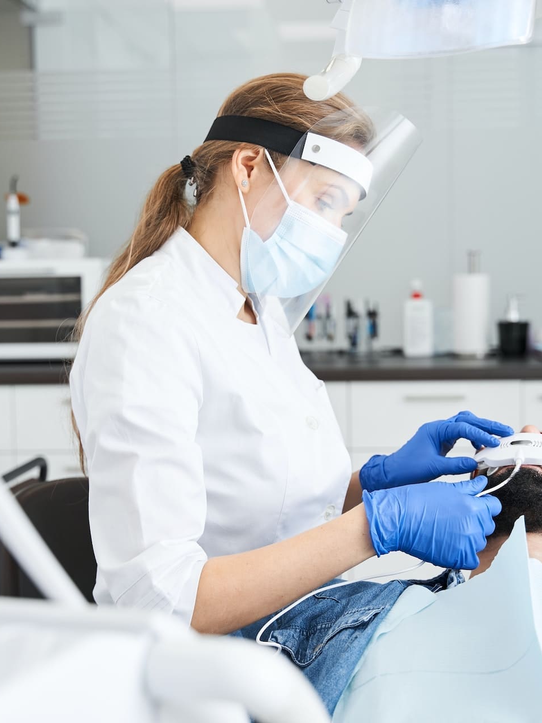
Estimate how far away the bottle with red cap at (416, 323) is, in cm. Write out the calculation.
Edge pixels: (418, 279), (417, 357)
True span ~ 27.7 cm
Apparent span = sqrt((418 - 417)**2 + (357 - 279)**2) = 78 px
Focal length ~ 810 px
Distance = focal length * true span / apparent span = 810 * 27.7 / 78 = 287.7 cm
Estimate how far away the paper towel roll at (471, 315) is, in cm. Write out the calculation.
Edge pixels: (471, 273), (471, 356)
True span ~ 29.3 cm
Apparent span = 356 - 273 = 83 px
Distance = focal length * true span / apparent span = 810 * 29.3 / 83 = 285.9 cm
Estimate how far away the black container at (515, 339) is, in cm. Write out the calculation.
Edge pixels: (513, 321), (513, 358)
True span ~ 13.0 cm
Apparent span = 358 - 321 = 37 px
Distance = focal length * true span / apparent span = 810 * 13.0 / 37 = 284.6 cm
